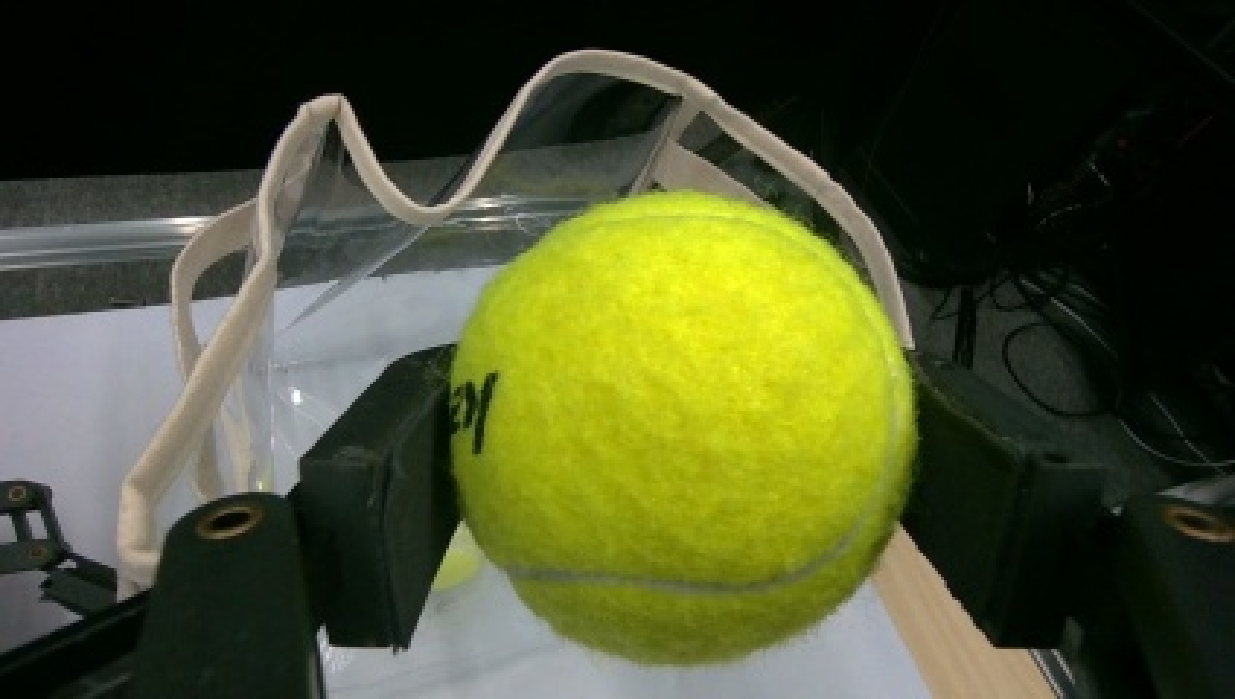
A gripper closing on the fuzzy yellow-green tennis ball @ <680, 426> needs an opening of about 6.0 centimeters.
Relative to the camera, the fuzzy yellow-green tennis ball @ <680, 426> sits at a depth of 7.0 centimeters.
